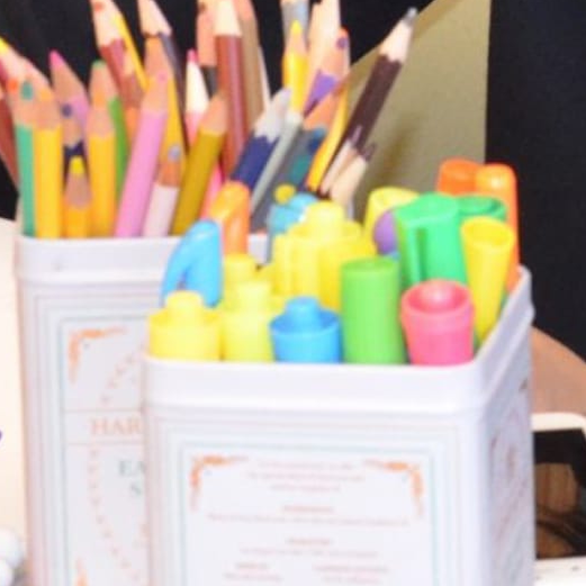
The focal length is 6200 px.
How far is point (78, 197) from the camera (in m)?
1.68
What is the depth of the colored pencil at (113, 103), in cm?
168.3
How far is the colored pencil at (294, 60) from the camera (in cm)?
170.5
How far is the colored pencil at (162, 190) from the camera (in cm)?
168.2
